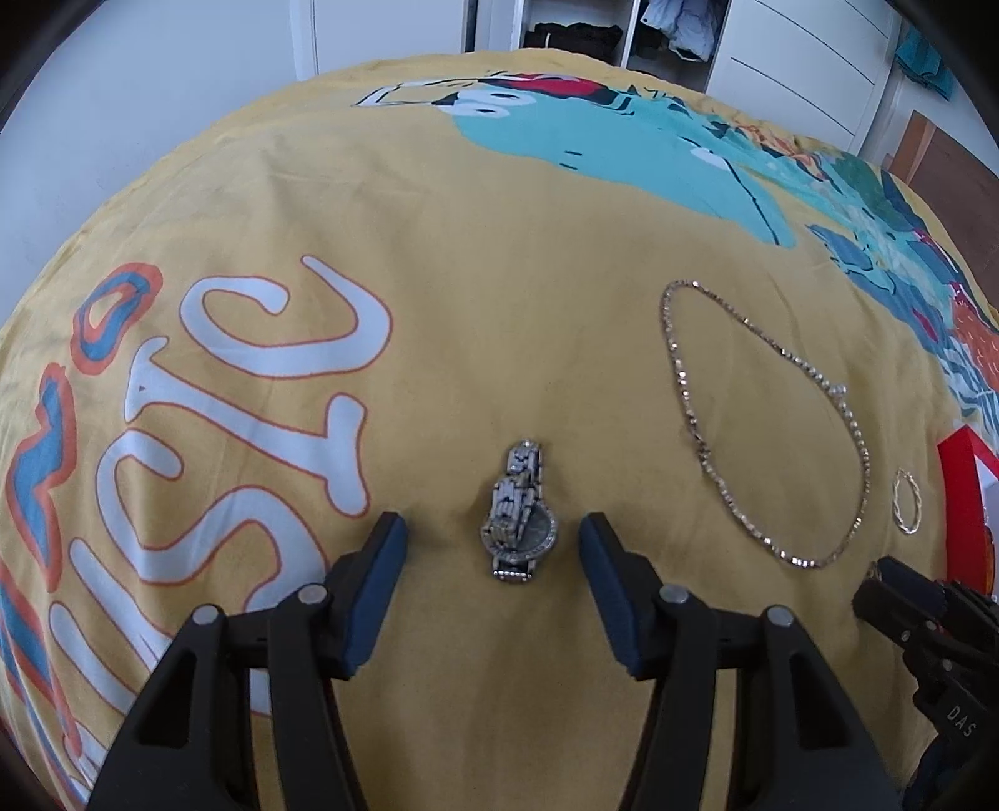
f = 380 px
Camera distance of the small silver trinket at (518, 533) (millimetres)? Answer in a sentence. The small silver trinket at (518, 533) has a depth from the camera of 104 mm.
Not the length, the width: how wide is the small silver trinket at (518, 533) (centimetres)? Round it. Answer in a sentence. The estimated width of the small silver trinket at (518, 533) is 2 cm.
